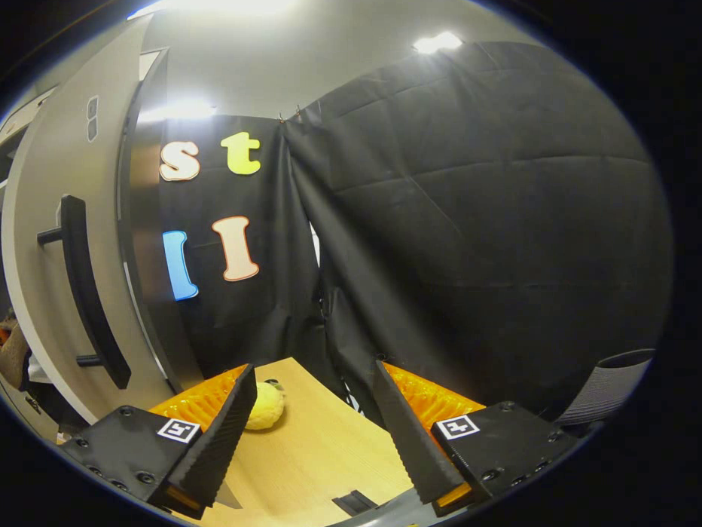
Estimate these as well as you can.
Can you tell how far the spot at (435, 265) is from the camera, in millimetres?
667

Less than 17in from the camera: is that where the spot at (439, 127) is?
No.

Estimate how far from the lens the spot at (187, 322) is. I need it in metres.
0.758

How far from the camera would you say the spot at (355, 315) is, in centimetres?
99.0

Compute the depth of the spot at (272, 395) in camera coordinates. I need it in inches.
20.7

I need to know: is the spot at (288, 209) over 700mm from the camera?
Yes.

